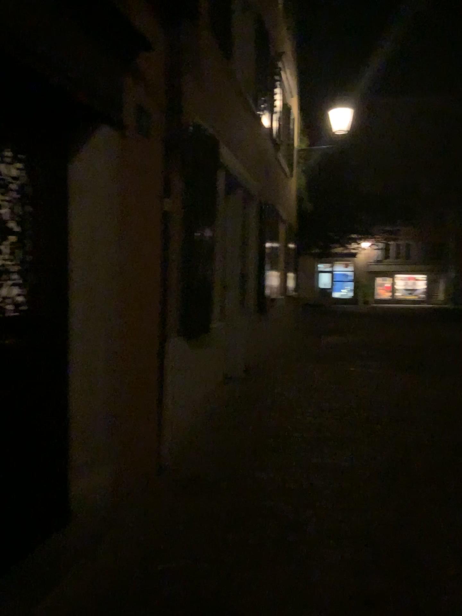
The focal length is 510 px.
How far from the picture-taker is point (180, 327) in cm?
350

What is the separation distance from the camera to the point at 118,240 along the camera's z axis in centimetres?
264

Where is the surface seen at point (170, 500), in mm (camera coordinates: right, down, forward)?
(-339, 1142, 2945)

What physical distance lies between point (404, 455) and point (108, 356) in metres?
2.36

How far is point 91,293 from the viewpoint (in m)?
2.59

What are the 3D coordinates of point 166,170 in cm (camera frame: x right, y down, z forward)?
(-40, -81, 318)

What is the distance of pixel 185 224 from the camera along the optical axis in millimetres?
3471

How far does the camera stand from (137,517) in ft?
8.90

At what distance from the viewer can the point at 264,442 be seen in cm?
395

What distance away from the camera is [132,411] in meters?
2.79

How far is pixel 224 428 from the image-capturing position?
4254mm

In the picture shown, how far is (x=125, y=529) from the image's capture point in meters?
2.58

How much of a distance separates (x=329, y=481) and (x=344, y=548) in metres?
0.77

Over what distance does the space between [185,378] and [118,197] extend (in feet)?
5.14

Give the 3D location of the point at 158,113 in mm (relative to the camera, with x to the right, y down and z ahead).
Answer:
(-424, -1120, 3059)

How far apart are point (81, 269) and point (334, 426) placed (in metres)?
2.73

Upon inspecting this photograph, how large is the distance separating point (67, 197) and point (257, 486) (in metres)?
2.03
